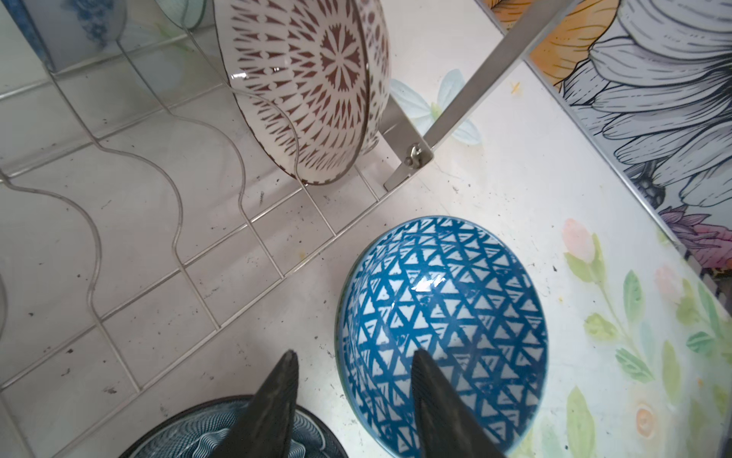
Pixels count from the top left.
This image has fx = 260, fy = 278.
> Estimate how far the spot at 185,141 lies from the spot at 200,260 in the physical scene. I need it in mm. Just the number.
85
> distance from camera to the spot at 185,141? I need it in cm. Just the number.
19.0
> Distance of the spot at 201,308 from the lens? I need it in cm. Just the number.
16.6
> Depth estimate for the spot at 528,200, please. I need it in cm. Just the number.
26.7
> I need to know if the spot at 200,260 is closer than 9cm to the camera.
No
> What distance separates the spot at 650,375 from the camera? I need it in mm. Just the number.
252
